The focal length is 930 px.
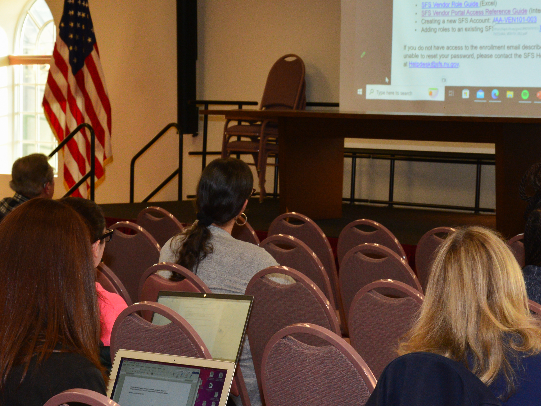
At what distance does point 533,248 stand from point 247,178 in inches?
50.3

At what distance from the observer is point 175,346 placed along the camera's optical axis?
221 centimetres

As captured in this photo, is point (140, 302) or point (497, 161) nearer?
point (140, 302)

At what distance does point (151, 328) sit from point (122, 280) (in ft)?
7.05

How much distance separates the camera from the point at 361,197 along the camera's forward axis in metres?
8.94

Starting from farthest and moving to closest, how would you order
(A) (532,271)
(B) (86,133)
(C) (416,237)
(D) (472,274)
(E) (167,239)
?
(B) (86,133)
(C) (416,237)
(E) (167,239)
(A) (532,271)
(D) (472,274)

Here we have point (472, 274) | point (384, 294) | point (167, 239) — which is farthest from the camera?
point (167, 239)

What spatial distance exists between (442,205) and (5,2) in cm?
595

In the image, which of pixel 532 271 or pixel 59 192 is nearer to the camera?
pixel 532 271

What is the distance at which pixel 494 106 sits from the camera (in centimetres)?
692

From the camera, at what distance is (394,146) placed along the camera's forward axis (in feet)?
28.2

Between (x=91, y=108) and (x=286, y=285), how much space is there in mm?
7159

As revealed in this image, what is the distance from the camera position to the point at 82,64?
9587mm

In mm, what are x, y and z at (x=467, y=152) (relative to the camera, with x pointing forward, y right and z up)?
(8125, 1749, 446)

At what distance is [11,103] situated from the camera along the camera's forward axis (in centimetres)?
1154

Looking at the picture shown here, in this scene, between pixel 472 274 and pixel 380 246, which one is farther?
pixel 380 246

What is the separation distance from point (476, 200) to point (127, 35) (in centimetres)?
431

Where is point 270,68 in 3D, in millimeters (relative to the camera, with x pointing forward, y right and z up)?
(9273, -2, 1341)

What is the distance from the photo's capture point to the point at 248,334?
292cm

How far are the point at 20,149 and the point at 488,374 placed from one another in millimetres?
10570

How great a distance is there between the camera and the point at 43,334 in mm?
1851

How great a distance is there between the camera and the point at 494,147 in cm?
782

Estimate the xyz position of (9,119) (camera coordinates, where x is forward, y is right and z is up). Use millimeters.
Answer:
(11587, -3165, 1025)
